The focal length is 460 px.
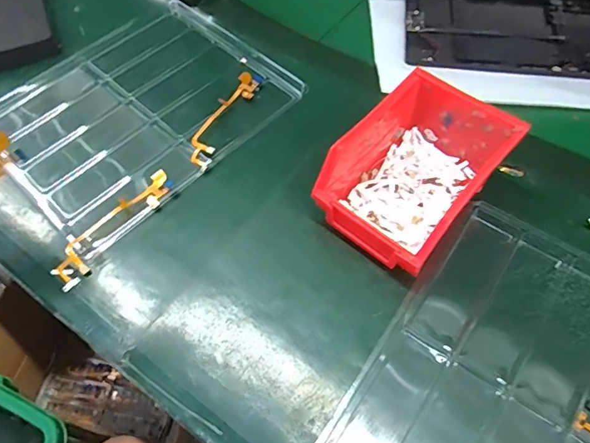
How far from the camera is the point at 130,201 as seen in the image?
0.406 metres

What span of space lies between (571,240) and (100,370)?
2.845 feet

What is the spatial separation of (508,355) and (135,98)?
1.388 feet

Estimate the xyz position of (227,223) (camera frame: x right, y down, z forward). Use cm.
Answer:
(-6.0, 0.2, 40.7)

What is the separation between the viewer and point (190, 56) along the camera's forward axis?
520 millimetres

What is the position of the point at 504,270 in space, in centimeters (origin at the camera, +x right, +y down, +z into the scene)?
(17.1, 4.0, 37.6)

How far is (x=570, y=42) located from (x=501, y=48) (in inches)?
3.21

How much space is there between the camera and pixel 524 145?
450 millimetres

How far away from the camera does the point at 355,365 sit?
1.103ft

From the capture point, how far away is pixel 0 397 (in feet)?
1.480

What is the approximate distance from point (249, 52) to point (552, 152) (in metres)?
0.332

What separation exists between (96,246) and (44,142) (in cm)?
14.0

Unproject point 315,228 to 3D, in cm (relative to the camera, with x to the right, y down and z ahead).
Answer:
(1.7, 0.7, 40.2)

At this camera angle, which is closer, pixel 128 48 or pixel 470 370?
pixel 470 370

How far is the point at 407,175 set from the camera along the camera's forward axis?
42.2cm

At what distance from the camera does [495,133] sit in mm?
383

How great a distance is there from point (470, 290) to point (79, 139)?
38.8 cm

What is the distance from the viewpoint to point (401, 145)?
1.437 ft

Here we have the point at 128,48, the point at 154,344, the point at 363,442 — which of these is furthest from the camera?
the point at 128,48

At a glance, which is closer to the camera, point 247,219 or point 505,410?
point 505,410

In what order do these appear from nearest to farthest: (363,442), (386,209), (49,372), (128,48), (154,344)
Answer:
1. (363,442)
2. (154,344)
3. (386,209)
4. (128,48)
5. (49,372)

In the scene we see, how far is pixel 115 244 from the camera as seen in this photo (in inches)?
15.46

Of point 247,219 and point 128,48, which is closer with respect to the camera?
point 247,219
